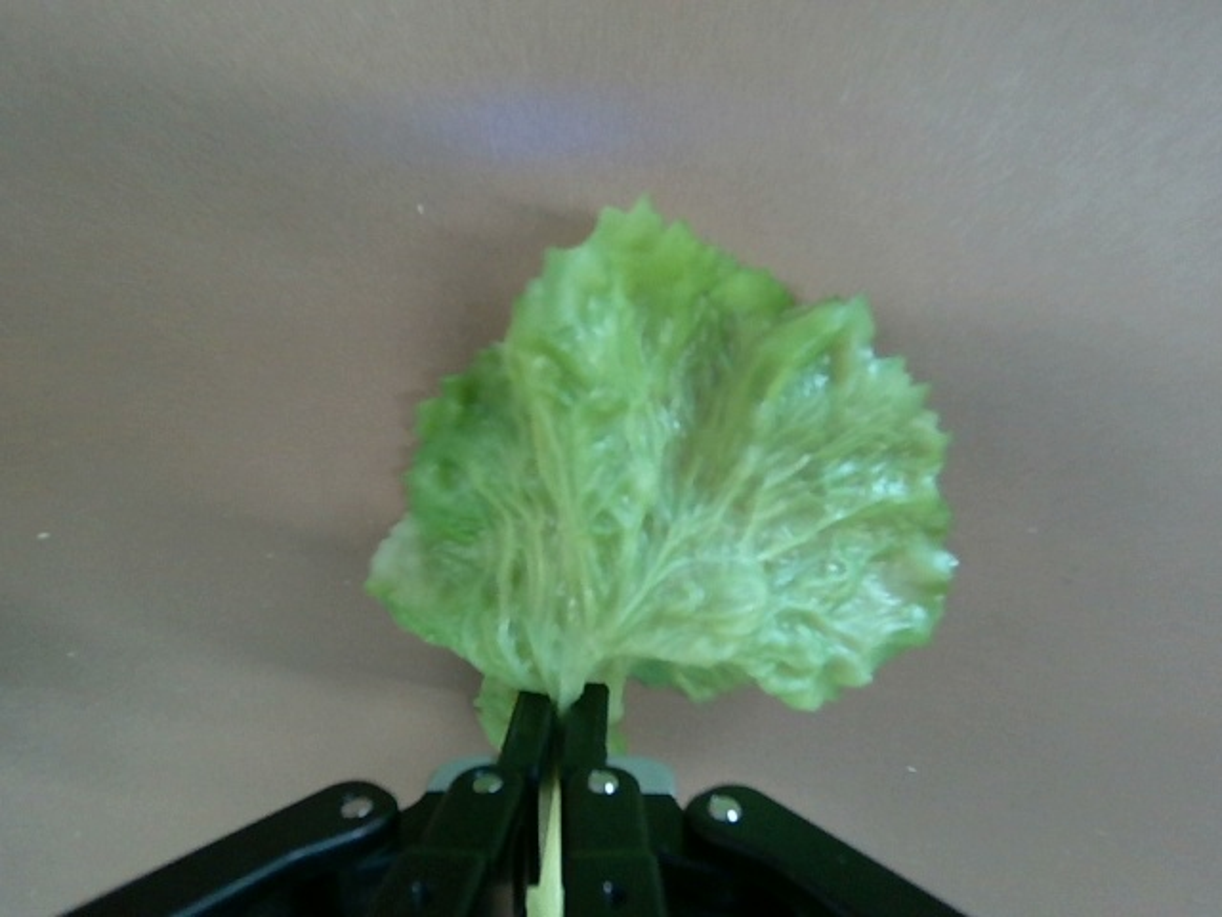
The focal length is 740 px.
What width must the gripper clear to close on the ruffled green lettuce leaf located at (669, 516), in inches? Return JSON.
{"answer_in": 4.0}
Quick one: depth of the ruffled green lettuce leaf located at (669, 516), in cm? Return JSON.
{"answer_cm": 14.0}
